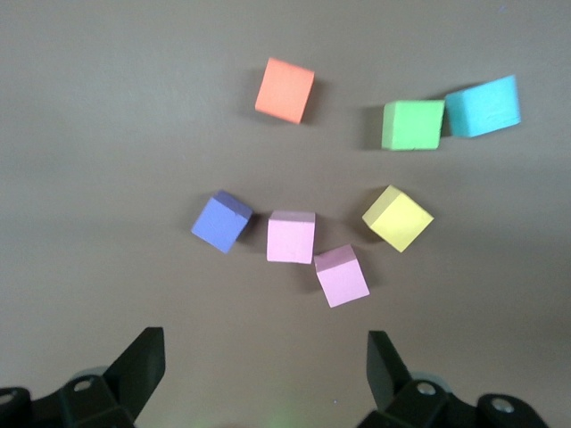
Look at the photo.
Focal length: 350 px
**Question:** Would turning the camera to the left make the blue block at pixel 483,109 drift toward the edge of the frame?
(1) yes
(2) no
**Answer:** 1

**Question:** After releasing the blue block at pixel 483,109, which way in the camera image should the wrist move to get to the pink block at pixel 290,227, right or left?
(1) left
(2) right
**Answer:** 1

**Question:** Which way would a fan aimed from the green block at pixel 411,122 at the pink block at pixel 290,227 push the air, right or left as seen by the camera?
(1) left
(2) right
**Answer:** 1

**Question:** Which way should the green block at pixel 411,122 slide to get closer to the centre of the photo, right or left?
(1) left
(2) right
**Answer:** 1

